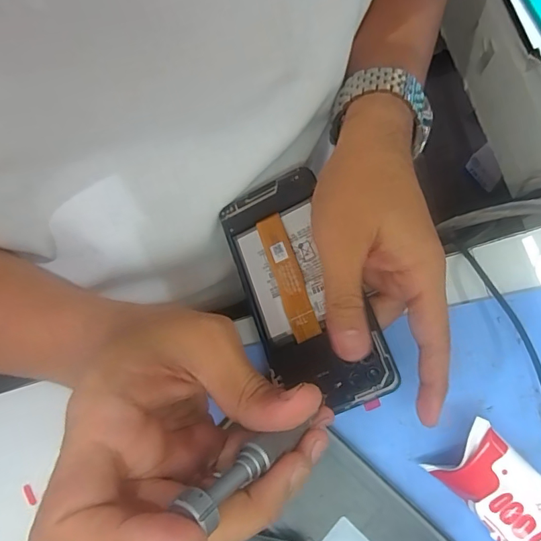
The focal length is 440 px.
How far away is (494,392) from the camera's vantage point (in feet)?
0.889

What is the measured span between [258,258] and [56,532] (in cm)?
19.3

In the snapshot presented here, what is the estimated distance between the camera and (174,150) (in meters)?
0.291

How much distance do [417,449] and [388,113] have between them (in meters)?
0.204

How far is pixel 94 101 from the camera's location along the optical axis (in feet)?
0.787

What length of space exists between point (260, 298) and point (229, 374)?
103mm

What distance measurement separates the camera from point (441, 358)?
0.230 m

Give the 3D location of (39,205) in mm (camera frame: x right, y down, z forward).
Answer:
(-145, -40, 305)

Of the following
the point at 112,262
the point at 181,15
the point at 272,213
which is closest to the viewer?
the point at 181,15

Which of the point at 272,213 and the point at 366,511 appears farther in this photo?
the point at 272,213

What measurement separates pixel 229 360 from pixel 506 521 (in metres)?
0.190

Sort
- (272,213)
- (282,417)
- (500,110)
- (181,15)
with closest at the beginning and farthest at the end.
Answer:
(282,417) < (181,15) < (272,213) < (500,110)

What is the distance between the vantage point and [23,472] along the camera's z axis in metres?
0.549

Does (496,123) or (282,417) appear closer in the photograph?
(282,417)

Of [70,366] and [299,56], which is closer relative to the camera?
[70,366]

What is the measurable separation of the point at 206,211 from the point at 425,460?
222mm

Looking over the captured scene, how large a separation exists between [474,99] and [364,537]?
1.378 feet

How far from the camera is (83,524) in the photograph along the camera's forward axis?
5.60 inches

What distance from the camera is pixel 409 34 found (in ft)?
0.965

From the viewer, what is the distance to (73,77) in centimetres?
22.5

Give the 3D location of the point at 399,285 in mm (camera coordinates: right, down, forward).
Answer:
(74, 9, 244)

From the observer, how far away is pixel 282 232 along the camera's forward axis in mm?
298

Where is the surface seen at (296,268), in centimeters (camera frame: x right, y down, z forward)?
(1.9, 0.0, 28.6)
